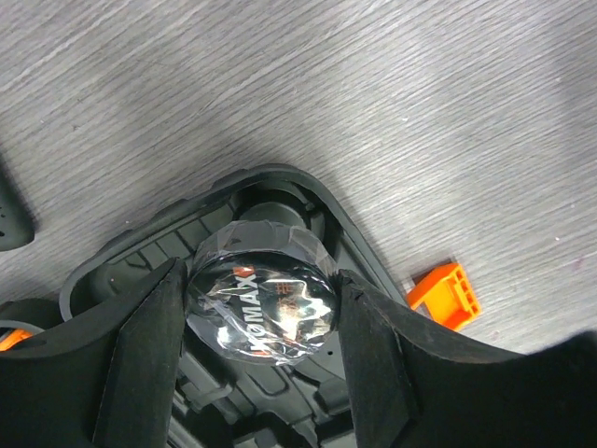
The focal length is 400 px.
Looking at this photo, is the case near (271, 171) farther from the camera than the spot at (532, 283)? No
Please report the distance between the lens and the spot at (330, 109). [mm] 188 mm
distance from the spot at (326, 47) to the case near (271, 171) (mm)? 62 mm
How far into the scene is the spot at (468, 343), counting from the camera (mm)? 79 mm
